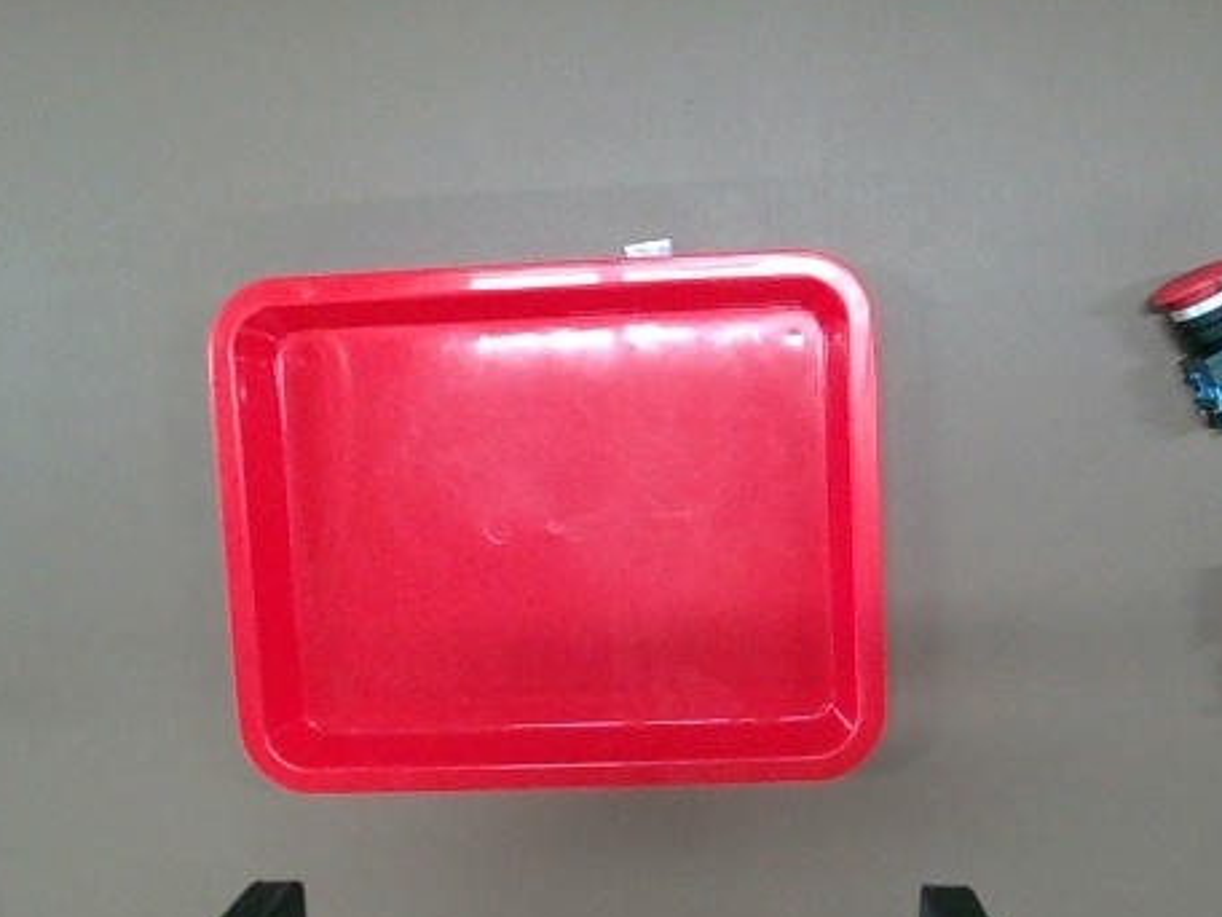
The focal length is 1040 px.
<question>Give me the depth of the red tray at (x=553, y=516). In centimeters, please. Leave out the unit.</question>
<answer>54.3</answer>
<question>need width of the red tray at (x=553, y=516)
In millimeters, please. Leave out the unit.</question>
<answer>328</answer>
